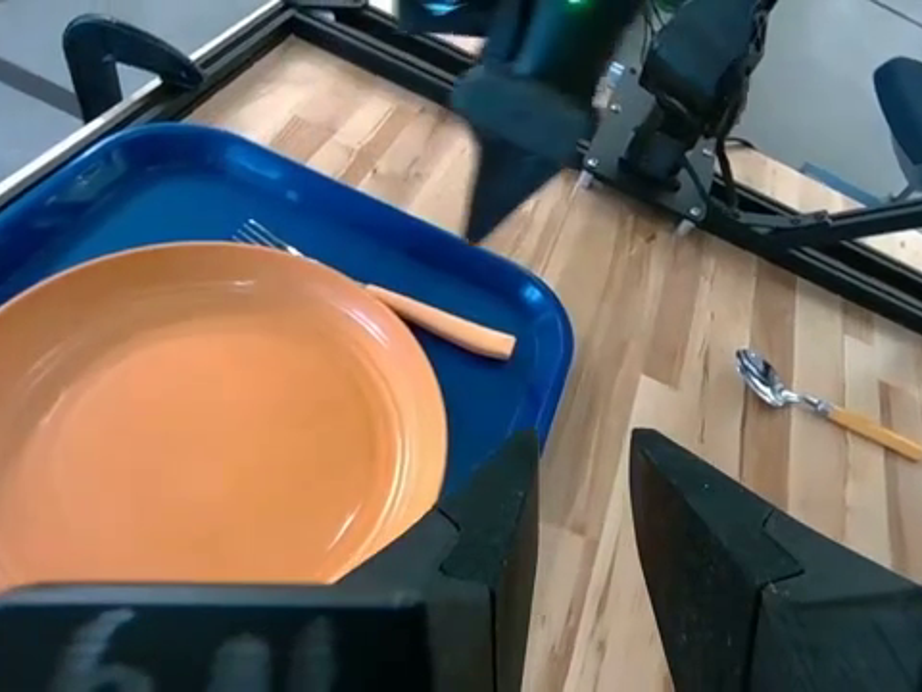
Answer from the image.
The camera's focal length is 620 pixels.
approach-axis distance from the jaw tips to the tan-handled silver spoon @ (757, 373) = 380 mm
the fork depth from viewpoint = 441 mm
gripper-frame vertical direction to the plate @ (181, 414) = down
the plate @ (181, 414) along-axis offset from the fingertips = 223 mm
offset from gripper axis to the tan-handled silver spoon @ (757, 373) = 172 mm right, 136 mm down
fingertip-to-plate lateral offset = 213 mm left
